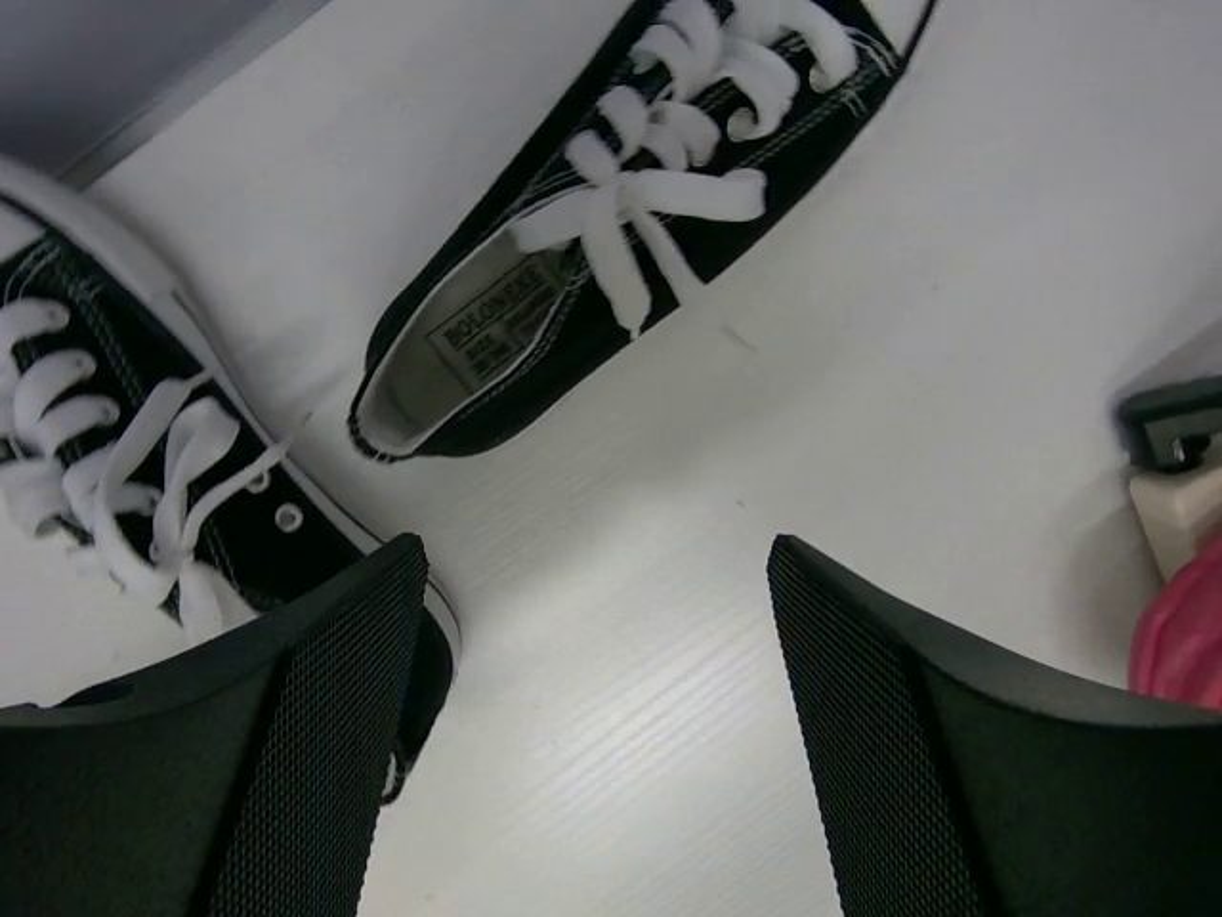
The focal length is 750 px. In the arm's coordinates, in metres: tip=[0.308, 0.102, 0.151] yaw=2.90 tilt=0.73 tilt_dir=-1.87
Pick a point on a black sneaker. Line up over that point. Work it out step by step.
Black sneaker: pixel (707, 115)
Where the gripper would land: (581, 456)
Error right in the image ≈ 0.033 m
Error up in the image ≈ 0.103 m
Image right, in the arm's axes = (cos(yaw), sin(yaw)) = (cos(2.90), sin(2.90)) = (-0.971, 0.239)
Image up, in the arm's axes = (-sin(yaw), cos(yaw)) = (-0.239, -0.971)
Move = error right · image right + error up · image up = 0.033 · (-0.971, 0.239) + 0.103 · (-0.239, -0.971) = (-0.057, -0.092) m
Goal = tip + move = (0.308, 0.102) + (-0.057, -0.092) = (0.251, 0.010) m
Distance to move = √((-0.057)² + (-0.092)²) = 0.108 m
Lined up to begin with (within 0.02 m)? 0.108 ≥ 0.02, so no
